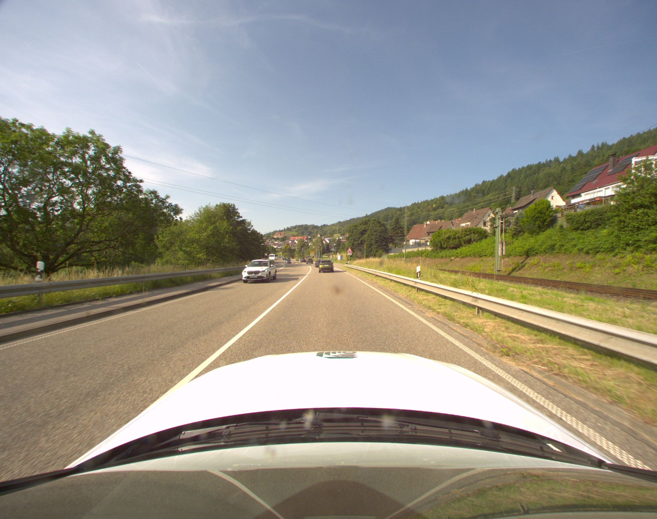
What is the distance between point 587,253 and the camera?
2305cm

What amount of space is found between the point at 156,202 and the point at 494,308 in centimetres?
2371

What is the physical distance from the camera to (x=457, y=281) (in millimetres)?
10065

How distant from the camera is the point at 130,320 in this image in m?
6.58

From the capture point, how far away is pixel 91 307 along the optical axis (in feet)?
25.2

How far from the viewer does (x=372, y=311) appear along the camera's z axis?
7.16 m

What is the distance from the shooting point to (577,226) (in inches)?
1078

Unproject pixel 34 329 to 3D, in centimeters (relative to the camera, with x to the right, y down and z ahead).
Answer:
(-663, 156, 547)

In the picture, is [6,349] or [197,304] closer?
[6,349]

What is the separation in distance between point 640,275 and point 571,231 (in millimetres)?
14753

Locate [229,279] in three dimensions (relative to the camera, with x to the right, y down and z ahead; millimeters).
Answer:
(-7637, 1588, 18098)

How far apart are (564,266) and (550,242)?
15.5 ft

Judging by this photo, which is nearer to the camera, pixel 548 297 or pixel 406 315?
pixel 406 315

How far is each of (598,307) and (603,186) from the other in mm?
47887

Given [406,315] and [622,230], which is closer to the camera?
[406,315]

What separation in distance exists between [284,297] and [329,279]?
8.65 m

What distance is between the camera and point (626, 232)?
65.1ft

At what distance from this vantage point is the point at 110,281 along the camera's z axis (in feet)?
31.0

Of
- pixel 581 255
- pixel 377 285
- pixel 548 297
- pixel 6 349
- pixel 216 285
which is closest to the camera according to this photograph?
pixel 6 349

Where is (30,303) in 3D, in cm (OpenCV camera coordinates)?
(-859, 127, 697)

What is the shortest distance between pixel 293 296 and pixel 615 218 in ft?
89.3

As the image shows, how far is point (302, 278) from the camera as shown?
20.0 m

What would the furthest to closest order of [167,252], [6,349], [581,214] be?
1. [167,252]
2. [581,214]
3. [6,349]
